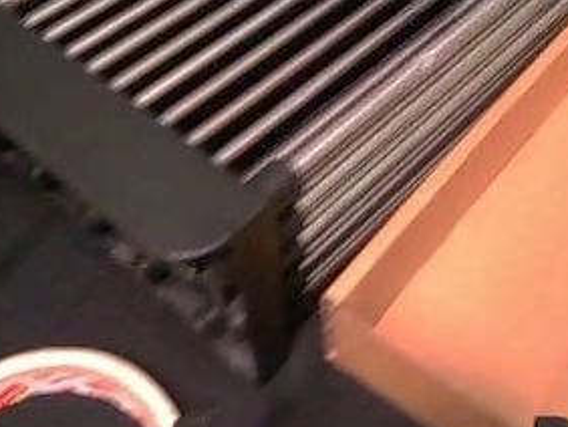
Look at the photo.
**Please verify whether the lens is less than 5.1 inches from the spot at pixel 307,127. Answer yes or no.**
no

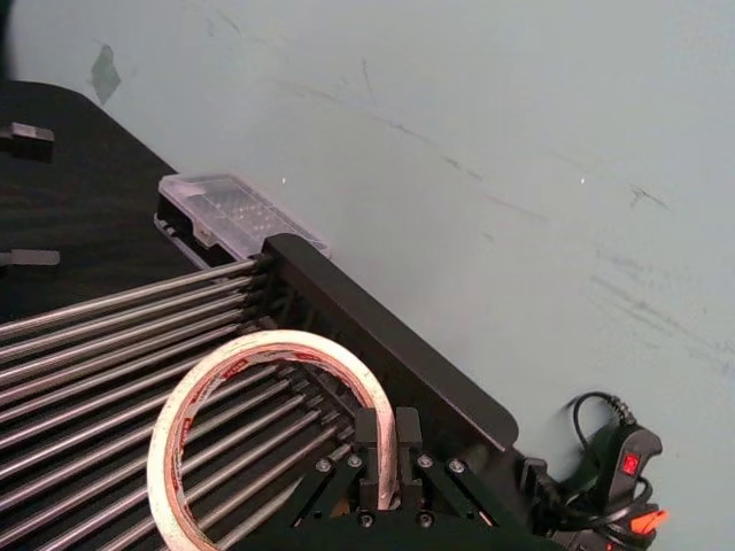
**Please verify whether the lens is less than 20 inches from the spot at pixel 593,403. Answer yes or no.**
yes

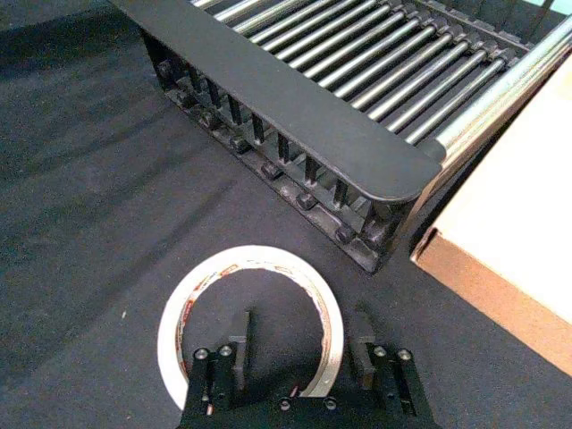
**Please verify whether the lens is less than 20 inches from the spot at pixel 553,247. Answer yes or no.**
yes

